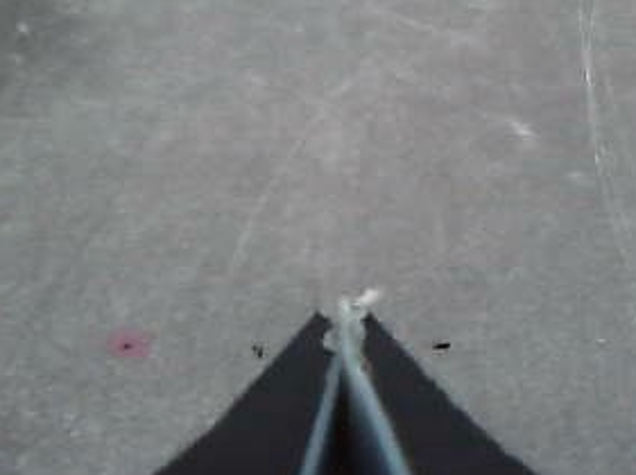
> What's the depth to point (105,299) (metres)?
The camera is 0.313 metres from point (105,299).
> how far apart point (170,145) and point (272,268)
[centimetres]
7.8 centimetres or so.
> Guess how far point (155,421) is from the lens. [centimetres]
27.7 centimetres.
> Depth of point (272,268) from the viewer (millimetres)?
325 millimetres.
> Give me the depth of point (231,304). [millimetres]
The depth is 312 millimetres.
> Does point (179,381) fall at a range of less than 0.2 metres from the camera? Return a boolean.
False
